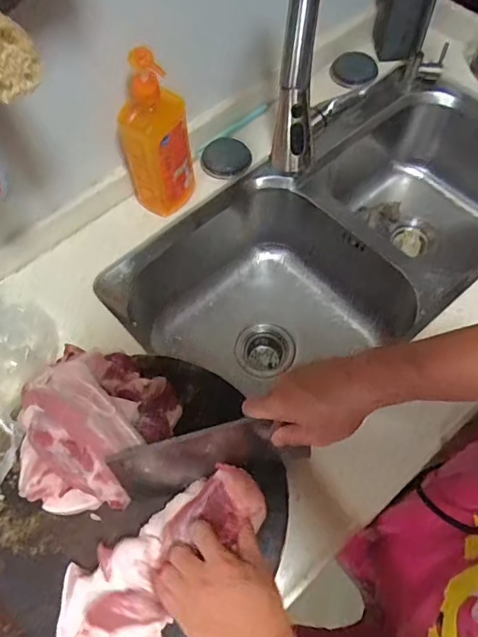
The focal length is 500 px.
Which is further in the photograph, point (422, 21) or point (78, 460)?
point (422, 21)

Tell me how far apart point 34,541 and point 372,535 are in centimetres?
39.9

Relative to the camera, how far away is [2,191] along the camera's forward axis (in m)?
0.481

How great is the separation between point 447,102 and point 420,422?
0.643 m

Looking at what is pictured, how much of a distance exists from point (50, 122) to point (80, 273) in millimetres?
213

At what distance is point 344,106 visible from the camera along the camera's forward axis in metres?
0.815

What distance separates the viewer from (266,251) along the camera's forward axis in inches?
38.93

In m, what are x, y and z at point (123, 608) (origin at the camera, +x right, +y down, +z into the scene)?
(-0.108, 0.272, 0.455)

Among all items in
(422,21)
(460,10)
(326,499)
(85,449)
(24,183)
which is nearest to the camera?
(85,449)

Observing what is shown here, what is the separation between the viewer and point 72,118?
70.3cm

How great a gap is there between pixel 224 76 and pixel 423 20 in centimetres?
40.3

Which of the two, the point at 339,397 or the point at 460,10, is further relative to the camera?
the point at 460,10

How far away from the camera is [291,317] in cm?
99.7

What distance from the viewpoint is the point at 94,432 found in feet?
1.661

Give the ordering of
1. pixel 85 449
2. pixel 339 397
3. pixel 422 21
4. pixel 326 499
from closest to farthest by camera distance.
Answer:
1. pixel 339 397
2. pixel 85 449
3. pixel 326 499
4. pixel 422 21

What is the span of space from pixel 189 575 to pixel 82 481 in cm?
14.6

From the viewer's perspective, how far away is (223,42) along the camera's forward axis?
0.920 meters

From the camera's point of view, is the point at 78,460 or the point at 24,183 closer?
the point at 78,460

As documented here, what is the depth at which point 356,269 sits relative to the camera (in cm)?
87.8

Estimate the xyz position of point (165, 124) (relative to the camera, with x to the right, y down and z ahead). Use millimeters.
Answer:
(-99, -260, 671)

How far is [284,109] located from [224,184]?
333mm

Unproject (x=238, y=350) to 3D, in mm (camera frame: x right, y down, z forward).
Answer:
(-2, 64, 975)

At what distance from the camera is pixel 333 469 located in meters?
0.629
